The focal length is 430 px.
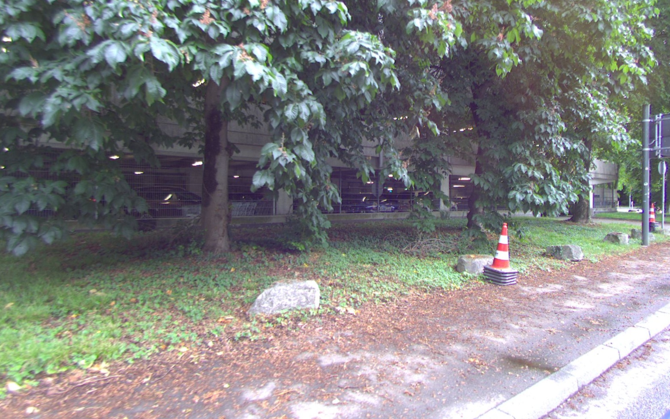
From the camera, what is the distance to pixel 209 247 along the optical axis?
694 centimetres

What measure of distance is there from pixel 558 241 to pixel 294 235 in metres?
7.48

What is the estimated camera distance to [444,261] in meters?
8.09

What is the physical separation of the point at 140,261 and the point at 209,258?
0.96 meters

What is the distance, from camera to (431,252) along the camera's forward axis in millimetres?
8827

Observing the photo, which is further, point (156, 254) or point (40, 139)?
point (40, 139)

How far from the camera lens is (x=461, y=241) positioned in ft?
29.7

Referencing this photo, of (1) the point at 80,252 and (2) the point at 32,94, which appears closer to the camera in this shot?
(2) the point at 32,94

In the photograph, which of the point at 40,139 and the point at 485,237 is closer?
the point at 40,139

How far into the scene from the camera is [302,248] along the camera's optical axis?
25.1 feet

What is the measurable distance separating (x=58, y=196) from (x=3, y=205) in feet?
2.81

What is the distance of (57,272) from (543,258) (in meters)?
8.63

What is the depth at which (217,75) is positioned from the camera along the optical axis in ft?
10.2

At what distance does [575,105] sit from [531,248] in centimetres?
332

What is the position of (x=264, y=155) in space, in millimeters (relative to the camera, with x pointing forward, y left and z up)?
(3677, 606, 450)

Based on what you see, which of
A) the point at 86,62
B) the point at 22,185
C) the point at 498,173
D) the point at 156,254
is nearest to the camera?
the point at 86,62

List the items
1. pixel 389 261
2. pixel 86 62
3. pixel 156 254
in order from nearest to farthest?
pixel 86 62 → pixel 156 254 → pixel 389 261

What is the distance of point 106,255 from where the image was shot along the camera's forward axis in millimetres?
6388

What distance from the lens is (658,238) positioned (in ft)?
44.9

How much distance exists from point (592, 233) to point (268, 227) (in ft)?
35.0

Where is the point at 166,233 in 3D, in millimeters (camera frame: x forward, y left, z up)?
(7662, 2989, -413)

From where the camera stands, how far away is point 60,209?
4915 millimetres

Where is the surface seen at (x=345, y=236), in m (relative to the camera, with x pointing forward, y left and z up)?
(10.56, -0.27, -0.63)
